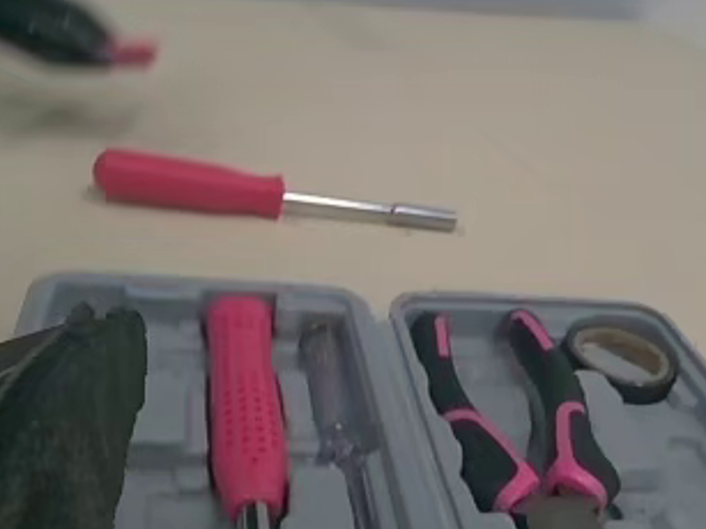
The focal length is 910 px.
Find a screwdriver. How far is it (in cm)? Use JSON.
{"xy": [132, 178], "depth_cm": 41.2}
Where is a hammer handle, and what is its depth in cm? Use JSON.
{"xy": [249, 442], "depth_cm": 26.2}
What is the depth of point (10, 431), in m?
0.066
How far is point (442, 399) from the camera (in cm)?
30.8
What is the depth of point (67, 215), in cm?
40.0
